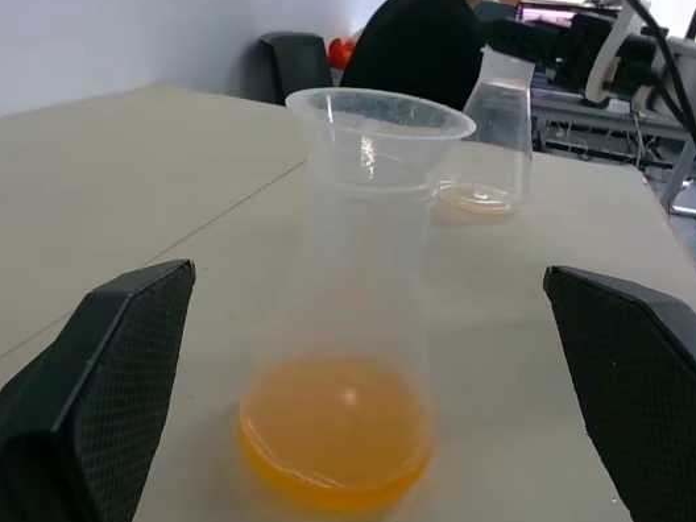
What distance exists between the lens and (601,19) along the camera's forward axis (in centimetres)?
34.6

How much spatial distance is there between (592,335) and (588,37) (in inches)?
13.09

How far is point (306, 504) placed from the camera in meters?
0.203

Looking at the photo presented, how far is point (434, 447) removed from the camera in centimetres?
23.7

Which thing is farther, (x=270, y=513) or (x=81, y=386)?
(x=270, y=513)

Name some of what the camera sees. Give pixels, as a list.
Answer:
- orange liquid (335, 429)
- person (440, 28)
- see-through funnel (378, 116)

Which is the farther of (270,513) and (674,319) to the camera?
(270,513)

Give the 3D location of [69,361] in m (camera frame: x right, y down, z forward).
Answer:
(-0.033, 0.012, 0.061)

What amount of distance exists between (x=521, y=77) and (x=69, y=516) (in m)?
0.446

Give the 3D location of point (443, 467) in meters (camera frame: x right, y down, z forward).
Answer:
(0.042, 0.090, 0.229)

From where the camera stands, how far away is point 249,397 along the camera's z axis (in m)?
0.239

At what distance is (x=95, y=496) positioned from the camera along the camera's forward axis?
0.202 feet

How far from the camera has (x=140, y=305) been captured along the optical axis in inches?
2.86

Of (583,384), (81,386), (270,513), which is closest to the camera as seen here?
(81,386)

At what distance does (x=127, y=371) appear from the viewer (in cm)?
6.8

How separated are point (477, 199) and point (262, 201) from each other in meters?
0.196

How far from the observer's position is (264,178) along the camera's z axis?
1.634 ft

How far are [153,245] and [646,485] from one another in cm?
36.3
